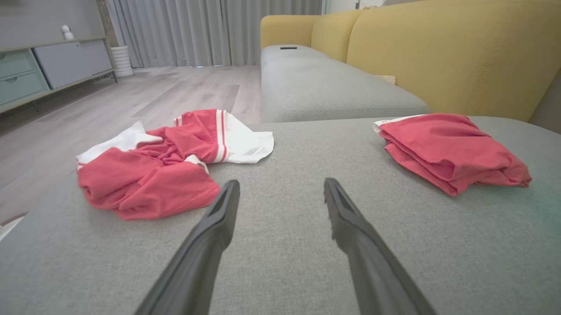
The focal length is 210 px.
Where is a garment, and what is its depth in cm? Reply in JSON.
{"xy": [145, 180], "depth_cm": 23.3}
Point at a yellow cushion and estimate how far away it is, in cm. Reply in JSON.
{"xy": [334, 24], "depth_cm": 179.2}
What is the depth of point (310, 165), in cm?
31.9
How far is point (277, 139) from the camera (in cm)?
39.7
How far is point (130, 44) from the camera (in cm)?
329.7
